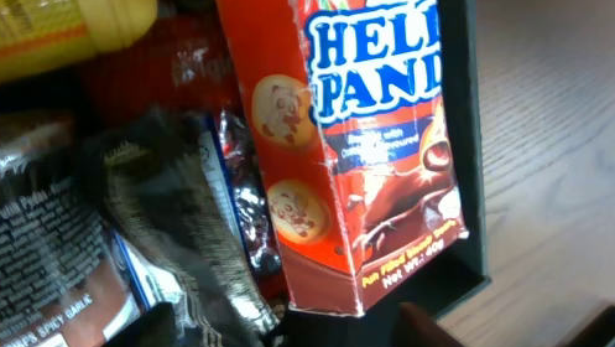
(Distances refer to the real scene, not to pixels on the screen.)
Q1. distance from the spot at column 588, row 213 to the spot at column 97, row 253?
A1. They're about 0.410m apart.

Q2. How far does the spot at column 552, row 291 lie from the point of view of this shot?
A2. The depth is 0.371m.

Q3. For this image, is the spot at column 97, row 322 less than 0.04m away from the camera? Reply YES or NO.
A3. NO

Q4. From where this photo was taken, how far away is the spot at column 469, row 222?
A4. Depth: 0.152m.

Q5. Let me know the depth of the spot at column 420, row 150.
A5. The spot at column 420, row 150 sits about 0.118m away.

